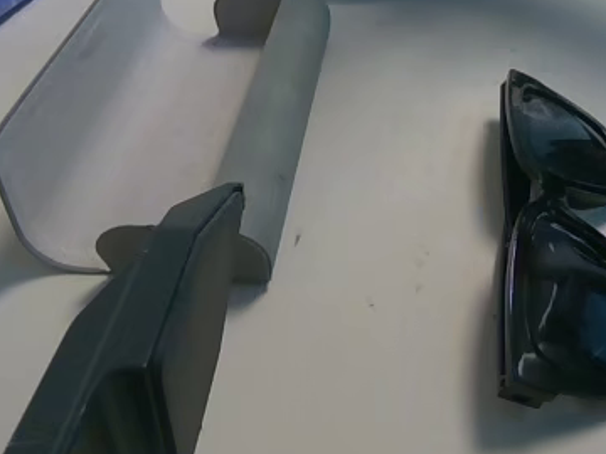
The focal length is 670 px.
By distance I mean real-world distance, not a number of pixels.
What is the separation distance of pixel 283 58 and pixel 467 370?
153 millimetres

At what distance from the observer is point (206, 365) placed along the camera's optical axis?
0.108m

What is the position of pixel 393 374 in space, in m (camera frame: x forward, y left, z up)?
(0.211, -0.029, -0.046)

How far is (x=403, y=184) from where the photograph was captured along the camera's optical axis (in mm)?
265

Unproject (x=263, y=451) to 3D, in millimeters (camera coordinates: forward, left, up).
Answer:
(200, 11, -65)

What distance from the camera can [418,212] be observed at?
0.254m

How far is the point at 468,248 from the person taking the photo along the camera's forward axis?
0.789 feet

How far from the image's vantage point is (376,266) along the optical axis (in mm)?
239

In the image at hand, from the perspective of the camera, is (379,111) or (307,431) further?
(379,111)

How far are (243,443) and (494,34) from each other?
0.784 ft

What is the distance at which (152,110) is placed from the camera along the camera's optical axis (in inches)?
12.07

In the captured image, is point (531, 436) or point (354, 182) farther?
point (354, 182)

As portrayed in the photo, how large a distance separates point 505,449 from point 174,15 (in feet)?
0.914

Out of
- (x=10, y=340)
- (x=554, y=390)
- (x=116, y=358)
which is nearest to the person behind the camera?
(x=116, y=358)

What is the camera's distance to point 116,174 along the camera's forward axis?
11.02 inches

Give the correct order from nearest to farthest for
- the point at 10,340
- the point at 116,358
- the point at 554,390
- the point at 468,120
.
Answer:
the point at 116,358 → the point at 554,390 → the point at 10,340 → the point at 468,120

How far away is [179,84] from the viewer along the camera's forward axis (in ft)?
1.047

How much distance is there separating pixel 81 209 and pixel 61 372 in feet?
0.623

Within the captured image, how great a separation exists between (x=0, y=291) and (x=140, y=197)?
59 millimetres

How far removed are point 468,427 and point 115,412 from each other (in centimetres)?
13.9

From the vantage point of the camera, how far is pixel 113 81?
0.291 meters

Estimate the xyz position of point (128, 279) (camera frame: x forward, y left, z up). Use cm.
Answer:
(9.5, 2.4, -0.7)
